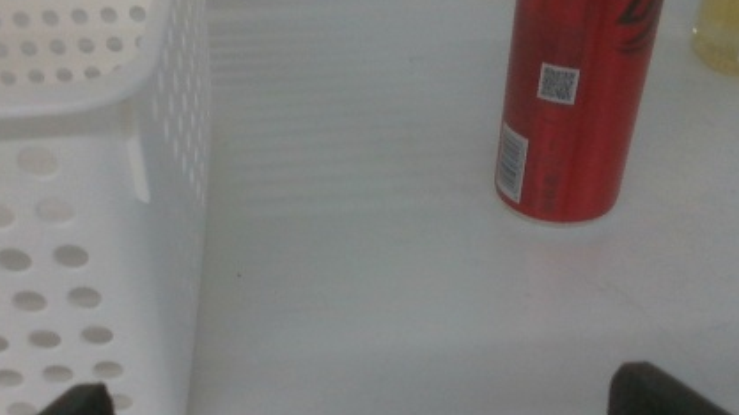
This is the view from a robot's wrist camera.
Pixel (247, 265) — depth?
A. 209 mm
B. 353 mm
B.
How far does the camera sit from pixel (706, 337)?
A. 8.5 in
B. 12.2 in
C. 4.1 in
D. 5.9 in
B.
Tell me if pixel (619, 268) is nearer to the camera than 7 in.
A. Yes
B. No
B.
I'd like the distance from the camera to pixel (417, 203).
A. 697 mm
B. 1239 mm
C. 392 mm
C.
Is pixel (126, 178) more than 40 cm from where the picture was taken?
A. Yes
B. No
B.
